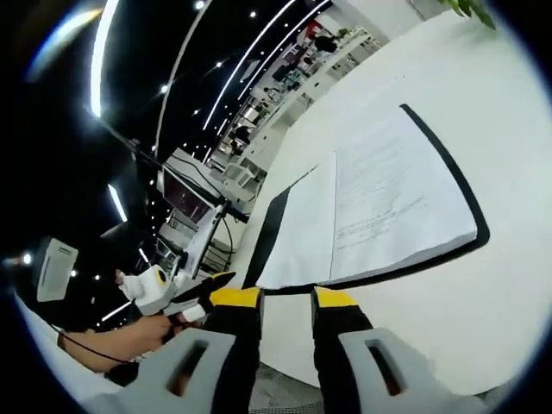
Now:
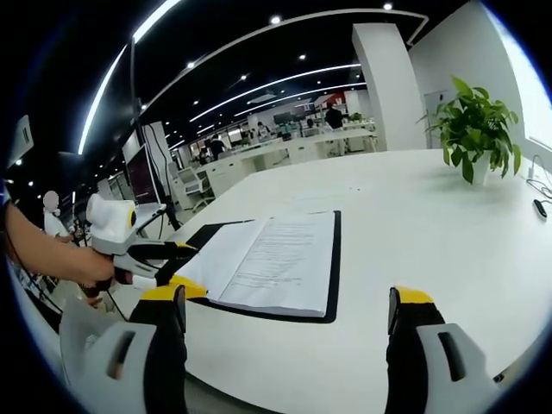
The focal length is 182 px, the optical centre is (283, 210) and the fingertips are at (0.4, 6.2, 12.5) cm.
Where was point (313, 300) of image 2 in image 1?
[457, 219]
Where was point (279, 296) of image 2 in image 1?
[408, 236]
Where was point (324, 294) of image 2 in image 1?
[463, 203]
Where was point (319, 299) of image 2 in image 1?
[462, 214]
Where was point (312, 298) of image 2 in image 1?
[454, 217]
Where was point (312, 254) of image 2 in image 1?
[414, 157]
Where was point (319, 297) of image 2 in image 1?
[460, 210]
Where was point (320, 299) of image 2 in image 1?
[463, 213]
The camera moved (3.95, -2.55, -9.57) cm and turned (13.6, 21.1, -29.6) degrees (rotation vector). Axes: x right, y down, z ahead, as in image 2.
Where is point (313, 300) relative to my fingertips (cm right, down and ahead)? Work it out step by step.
In image 1: (457, 219)
Lens distortion: too large to triangulate
Estimated depth ≈ 23.9 cm
Right of the camera ≈ 4.3 cm
Down from the camera ≈ 13.1 cm
From the fingertips = (right, down, depth) − fingertips = (4.3, 13.1, 23.9) − (0.4, 6.2, 12.5) = (3.9, 6.9, 11.4) cm
Would the fingertips close on that exact spot? no
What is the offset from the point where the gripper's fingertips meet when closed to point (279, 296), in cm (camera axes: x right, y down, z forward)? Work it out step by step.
In image 1: (408, 236)
Lens distortion: too large to triangulate
Estimated depth ≈ 26.4 cm
Right of the camera ≈ -0.7 cm
Down from the camera ≈ 13.4 cm
From the fingertips = (right, down, depth) − fingertips = (-0.7, 13.4, 26.4) − (0.4, 6.2, 12.5) = (-1.1, 7.2, 13.9) cm
Would the fingertips close on that exact spot? no
